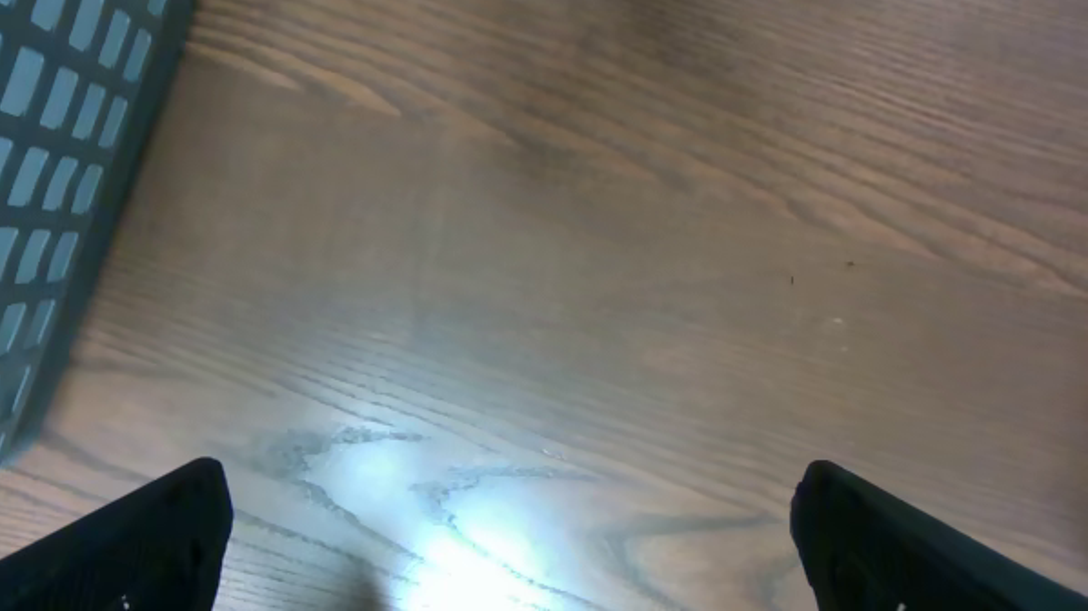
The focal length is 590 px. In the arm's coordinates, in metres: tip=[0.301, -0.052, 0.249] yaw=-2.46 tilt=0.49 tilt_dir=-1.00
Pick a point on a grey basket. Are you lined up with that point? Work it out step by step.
Grey basket: pixel (55, 30)
Spot straight below the gripper: (483, 351)
Offset right in the picture ≈ -0.177 m
Offset up in the picture ≈ 0.139 m
Picture right, in the arm's axes = (cos(yaw), sin(yaw)) = (cos(-2.46), sin(-2.46)) = (-0.777, -0.630)
Picture up, in the arm's axes = (-sin(yaw), cos(yaw)) = (0.630, -0.777)
Move = offset right × picture right + offset up × picture up = -0.177 × (-0.777, -0.630) + 0.139 × (0.630, -0.777) = (0.225, 0.004) m
Goal = tip + move = (0.301, -0.052) + (0.225, 0.004) = (0.526, -0.048) m
Length of the move = √(0.225² + 0.004²) = 0.225 m
Lined up (within 0.02 m)? 0.225 ≥ 0.02, so no
